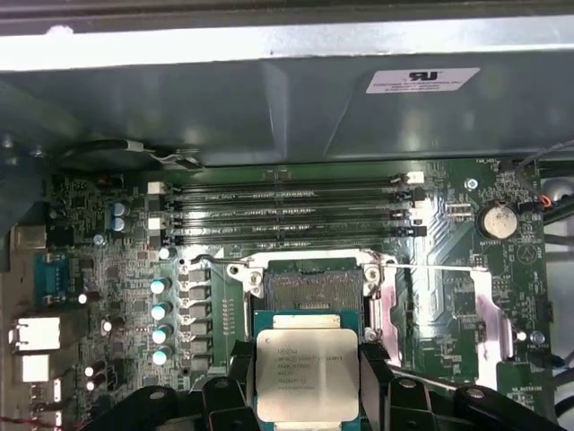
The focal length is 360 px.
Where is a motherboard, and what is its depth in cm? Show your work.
Location: (162, 267)
Opposite edges: (33, 302), (545, 284)
Apparent span = √((545 − 33)² + (302 − 284)²) = 512 px
Actual span ≈ 30.9 cm
Distance from the camera = focal length × actual span ÷ apparent span = 360 × 30.9 ÷ 512 = 21.7 cm
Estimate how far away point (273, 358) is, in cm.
14.5
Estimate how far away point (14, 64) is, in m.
0.069
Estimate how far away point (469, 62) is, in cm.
9.7
